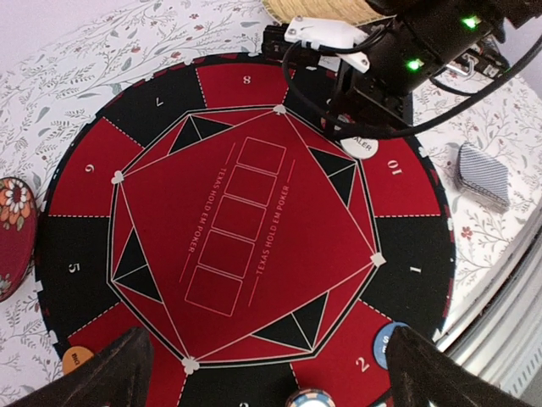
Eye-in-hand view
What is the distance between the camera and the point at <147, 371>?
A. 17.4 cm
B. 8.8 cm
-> B.
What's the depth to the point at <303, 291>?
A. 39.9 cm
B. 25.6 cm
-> B.
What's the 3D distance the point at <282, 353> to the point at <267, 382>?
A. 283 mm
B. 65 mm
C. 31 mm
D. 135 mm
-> C.
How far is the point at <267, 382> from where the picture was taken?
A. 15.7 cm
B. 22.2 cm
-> B.
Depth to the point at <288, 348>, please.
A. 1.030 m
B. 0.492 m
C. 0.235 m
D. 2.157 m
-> C.
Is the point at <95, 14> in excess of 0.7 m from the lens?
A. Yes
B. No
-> B.
